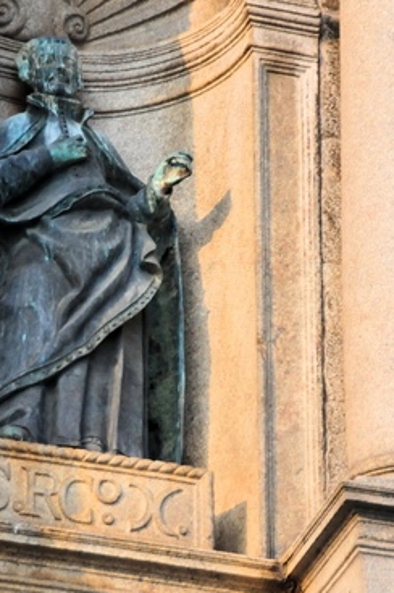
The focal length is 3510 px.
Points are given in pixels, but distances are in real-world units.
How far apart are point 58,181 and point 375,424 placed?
1.79m

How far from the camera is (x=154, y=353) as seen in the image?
14140mm

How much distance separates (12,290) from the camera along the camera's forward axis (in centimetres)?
1391

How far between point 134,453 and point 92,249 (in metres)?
0.86

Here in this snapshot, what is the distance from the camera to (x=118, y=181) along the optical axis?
14.4 meters

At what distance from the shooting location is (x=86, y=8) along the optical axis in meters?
15.0

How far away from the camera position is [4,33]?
48.5 feet

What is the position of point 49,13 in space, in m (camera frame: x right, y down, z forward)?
(-0.63, -1.20, 14.92)

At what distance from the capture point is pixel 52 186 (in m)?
14.2

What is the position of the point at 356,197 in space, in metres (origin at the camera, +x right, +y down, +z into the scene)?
(0.62, -0.39, 13.77)

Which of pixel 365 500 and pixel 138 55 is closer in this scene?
pixel 365 500

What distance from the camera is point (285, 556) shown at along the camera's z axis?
13.3m

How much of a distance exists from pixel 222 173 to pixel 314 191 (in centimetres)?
50

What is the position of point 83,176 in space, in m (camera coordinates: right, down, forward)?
(-0.46, -0.48, 14.21)

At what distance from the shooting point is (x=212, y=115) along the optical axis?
1473 centimetres

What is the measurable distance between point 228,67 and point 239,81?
0.12 metres

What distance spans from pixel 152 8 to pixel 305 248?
4.98 ft

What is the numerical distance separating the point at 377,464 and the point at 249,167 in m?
1.66

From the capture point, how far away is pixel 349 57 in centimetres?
1413
